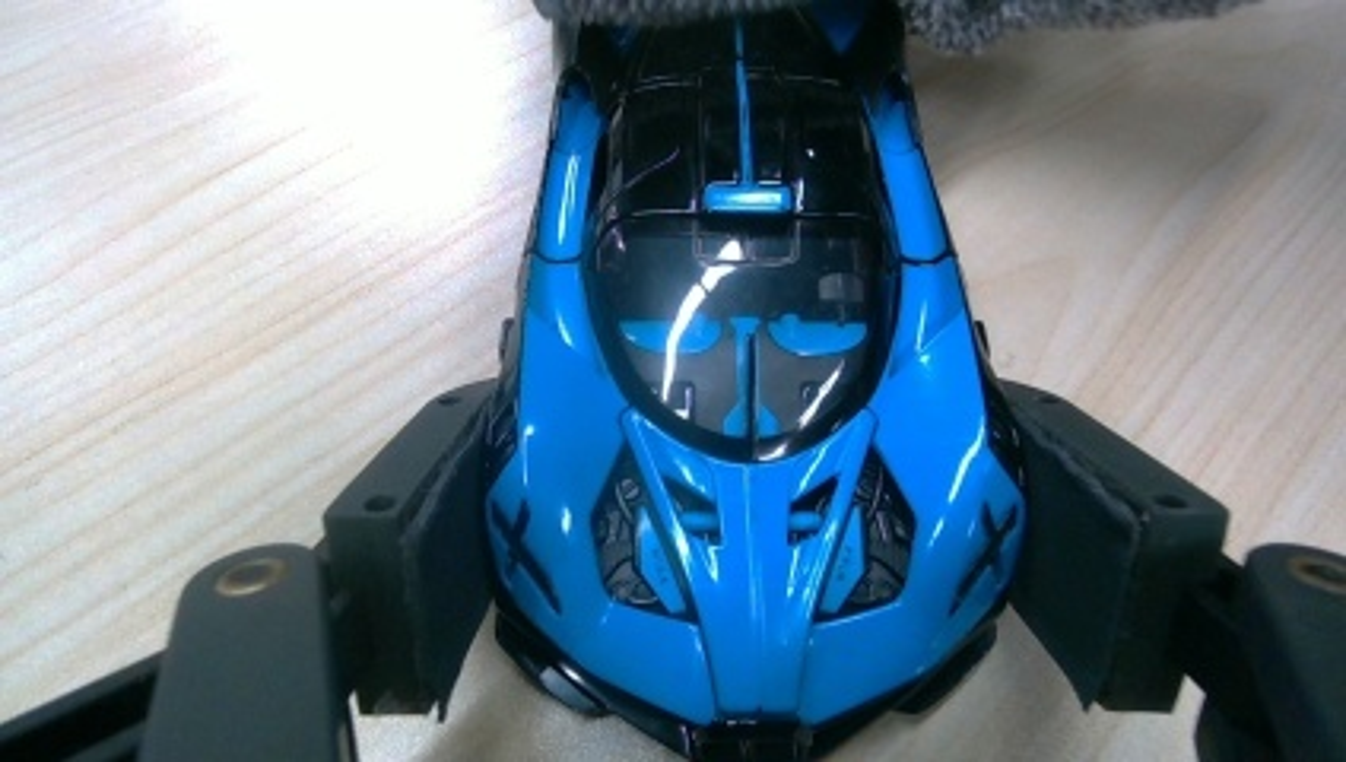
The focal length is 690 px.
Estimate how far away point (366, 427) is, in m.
0.113
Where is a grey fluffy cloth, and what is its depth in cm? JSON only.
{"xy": [950, 30], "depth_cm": 10.7}
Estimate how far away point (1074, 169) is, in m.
0.143
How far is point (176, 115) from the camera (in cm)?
15.1
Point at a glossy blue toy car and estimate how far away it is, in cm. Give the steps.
Pixel: (753, 500)
Opposite edges: (489, 410), (986, 368)
Size in the image = √((986 − 489)² + (410 − 368)²) = 499 px
Actual size ≈ 5.8 cm
Depth = focal length × actual size / size in the image = 690 × 5.8 / 499 = 8.0 cm
